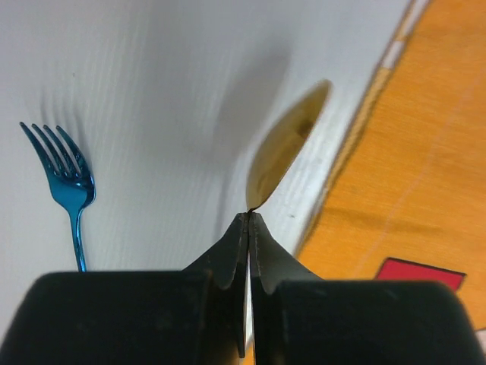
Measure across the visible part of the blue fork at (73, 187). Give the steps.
True size ≈ 2.6 cm
Endpoints: (52, 196), (94, 180)
Size in the image = sqrt((94 - 52)^2 + (196 - 180)^2) = 45 px
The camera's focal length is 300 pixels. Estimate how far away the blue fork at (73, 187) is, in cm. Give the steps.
Depth = focal length * true size / size in the image = 300 * 2.6 / 45 = 17.3 cm
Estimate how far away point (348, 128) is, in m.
0.165
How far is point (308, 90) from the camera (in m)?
0.154
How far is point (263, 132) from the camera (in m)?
0.162
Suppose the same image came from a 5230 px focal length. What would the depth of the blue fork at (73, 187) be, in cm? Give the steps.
Depth = focal length * true size / size in the image = 5230 * 2.6 / 45 = 302.2 cm
